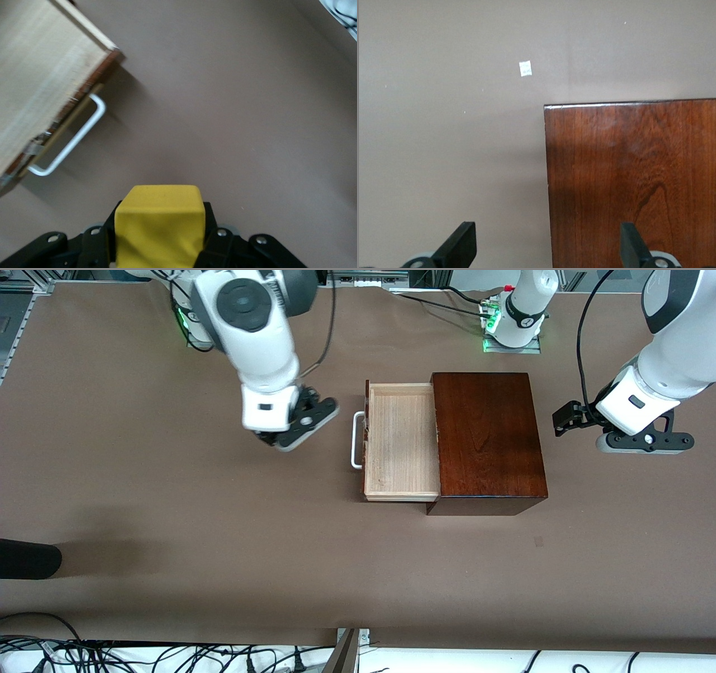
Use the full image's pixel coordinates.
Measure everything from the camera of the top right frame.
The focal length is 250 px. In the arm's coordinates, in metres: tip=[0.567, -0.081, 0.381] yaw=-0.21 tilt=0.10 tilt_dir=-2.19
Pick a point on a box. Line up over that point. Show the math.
Box: at (638, 185)
Going straight down, the gripper lands at: (561, 159)
Gap right in the picture ≈ 0.107 m
Gap up in the picture ≈ -0.040 m
Picture right, in the arm's axes = (cos(yaw), sin(yaw)) = (cos(-0.21), sin(-0.21)) = (0.978, -0.208)
Picture up, in the arm's axes = (-sin(yaw), cos(yaw)) = (0.208, 0.978)
Move = gap right × picture right + gap up × picture up = 0.107 × (0.978, -0.208) + (-0.040) × (0.208, 0.978) = (0.096, -0.061) m
Goal = tip + move = (0.567, -0.081) + (0.096, -0.061) = (0.663, -0.142) m
Length of the move = √(0.096² + (-0.061)²) = 0.114 m
Lined up already (within 0.02 m)? 0.114 ≥ 0.02, so no
